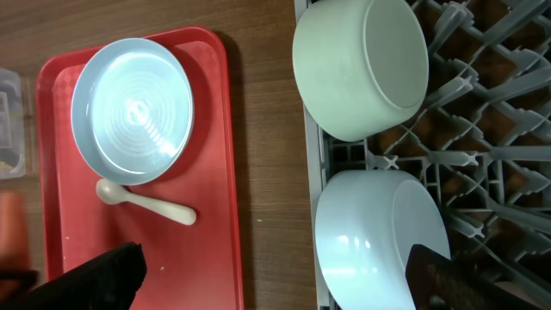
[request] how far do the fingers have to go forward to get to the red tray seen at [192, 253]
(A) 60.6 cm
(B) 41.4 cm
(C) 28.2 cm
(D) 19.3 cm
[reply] D
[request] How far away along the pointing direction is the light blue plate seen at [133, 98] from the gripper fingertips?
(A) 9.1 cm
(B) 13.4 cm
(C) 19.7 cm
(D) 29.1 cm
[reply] D
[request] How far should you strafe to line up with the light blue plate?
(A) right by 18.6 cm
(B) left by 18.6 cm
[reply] B
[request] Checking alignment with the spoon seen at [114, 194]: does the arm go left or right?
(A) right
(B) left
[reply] B
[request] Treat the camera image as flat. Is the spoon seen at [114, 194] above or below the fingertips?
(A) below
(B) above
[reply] B
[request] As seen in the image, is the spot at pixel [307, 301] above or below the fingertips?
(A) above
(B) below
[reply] B
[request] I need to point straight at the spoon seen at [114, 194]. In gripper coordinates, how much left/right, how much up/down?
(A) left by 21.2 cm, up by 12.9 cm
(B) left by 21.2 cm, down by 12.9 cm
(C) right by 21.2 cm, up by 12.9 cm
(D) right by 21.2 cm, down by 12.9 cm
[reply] B
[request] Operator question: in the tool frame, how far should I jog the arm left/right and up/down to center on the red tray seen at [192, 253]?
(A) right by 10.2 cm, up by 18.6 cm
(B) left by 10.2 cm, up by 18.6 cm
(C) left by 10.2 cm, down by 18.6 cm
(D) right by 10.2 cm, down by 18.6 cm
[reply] C
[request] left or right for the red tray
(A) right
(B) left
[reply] B
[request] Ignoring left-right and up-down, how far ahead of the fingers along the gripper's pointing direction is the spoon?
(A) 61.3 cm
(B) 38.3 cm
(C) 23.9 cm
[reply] C
